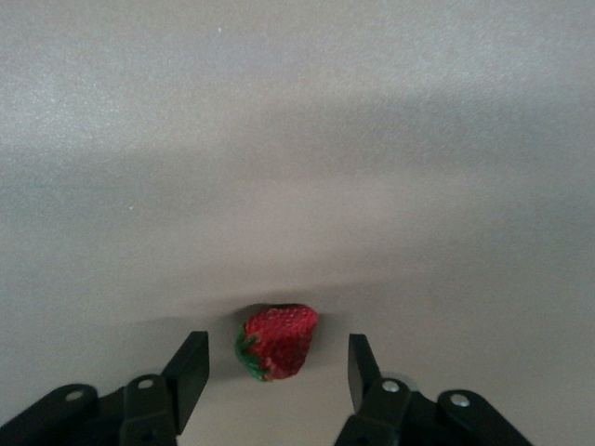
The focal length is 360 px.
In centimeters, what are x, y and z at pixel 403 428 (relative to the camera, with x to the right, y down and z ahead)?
(2.8, 5.6, 9.8)

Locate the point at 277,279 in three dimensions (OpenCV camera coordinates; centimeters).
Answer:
(-1.1, 2.4, 16.7)

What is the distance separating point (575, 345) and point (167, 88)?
235mm

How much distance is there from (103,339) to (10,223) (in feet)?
0.212

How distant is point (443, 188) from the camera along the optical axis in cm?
16.0

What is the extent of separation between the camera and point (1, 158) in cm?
14.4

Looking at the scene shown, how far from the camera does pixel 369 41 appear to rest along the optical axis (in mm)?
142

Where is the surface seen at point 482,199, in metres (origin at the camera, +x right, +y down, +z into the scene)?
(0.083, -0.013, 0.163)

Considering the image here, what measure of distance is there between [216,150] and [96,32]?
2.38 inches

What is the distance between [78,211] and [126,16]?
0.262 feet

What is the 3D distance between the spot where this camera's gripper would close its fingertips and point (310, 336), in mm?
20

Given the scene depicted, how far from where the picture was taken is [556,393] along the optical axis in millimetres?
197

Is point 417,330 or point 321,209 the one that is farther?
point 417,330

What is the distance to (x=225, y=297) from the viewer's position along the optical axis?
16.7cm

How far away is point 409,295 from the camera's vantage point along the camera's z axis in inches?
6.84

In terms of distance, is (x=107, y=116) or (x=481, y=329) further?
(x=481, y=329)

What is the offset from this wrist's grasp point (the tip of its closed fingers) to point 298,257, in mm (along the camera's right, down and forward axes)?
(10, -48, 0)

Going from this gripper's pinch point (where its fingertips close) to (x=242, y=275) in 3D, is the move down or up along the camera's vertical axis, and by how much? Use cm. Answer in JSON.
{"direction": "up", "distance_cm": 4.0}

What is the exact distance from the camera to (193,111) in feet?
0.473

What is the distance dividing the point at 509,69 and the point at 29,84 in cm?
19.2

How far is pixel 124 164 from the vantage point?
0.485 feet

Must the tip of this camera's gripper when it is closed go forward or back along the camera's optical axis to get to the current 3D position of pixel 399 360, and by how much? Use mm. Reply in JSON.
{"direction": "forward", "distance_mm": 20}

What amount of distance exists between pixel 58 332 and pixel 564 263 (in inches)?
9.63

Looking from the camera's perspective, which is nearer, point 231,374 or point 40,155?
point 40,155

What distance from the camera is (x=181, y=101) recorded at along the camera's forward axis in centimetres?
14.3
